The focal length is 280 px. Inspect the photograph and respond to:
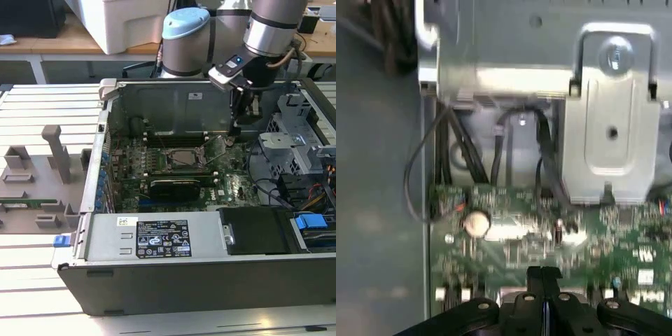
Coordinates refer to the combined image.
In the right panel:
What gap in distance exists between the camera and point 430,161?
0.775 ft

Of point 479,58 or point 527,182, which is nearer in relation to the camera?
point 479,58

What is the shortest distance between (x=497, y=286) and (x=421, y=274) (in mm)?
64

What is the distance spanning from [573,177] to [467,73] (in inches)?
2.94

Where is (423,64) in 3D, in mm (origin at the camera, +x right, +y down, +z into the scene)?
(-40, -51, 141)

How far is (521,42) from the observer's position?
0.137 metres

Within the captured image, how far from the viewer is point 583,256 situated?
0.231 metres

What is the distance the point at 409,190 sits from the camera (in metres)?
0.198

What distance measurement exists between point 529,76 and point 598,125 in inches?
1.68

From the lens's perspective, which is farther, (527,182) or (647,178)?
(527,182)

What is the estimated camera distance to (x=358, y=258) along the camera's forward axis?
9.19 inches

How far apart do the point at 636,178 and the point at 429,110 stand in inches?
6.54

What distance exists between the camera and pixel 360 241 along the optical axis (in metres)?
0.236

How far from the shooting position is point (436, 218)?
0.768ft

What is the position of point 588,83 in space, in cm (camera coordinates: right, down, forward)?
(4.2, -4.2, 13.5)

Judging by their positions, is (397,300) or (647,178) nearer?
(647,178)

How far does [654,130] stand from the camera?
5.37 inches

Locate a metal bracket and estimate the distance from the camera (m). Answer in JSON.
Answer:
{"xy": [610, 134], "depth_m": 0.137}
